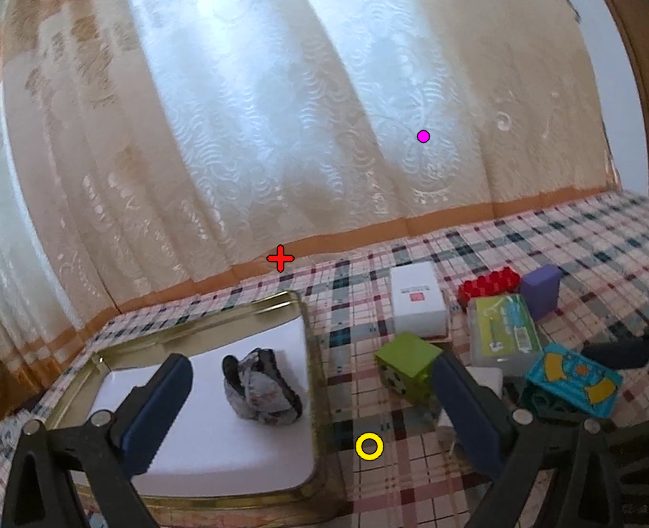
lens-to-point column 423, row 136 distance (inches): 14.1
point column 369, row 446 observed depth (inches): 6.2
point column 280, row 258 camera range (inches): 18.3
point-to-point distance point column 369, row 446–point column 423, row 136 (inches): 14.6
